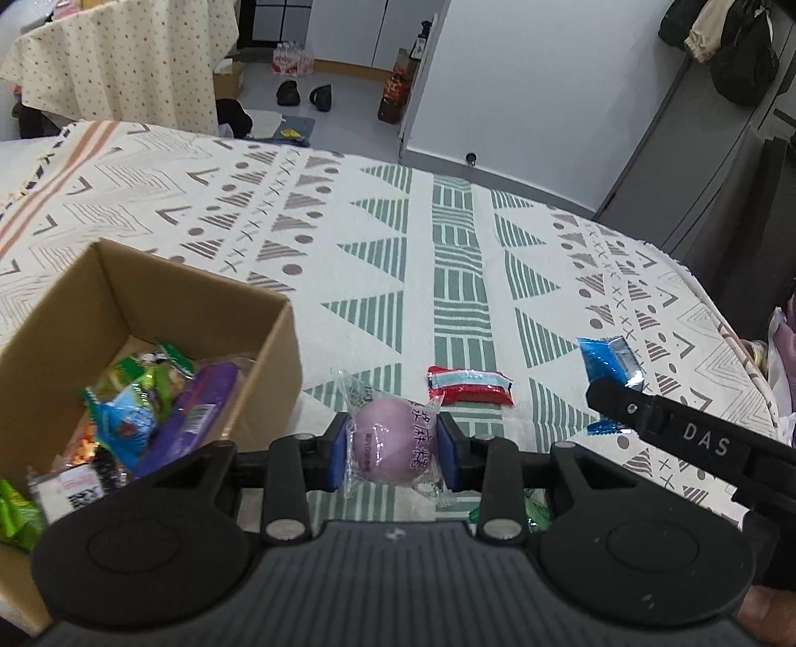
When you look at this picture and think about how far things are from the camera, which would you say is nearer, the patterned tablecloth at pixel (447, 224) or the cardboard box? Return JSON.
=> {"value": "cardboard box"}
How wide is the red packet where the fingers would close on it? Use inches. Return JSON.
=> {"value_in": 1.0}
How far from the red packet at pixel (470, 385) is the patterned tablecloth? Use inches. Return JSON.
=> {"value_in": 8.8}
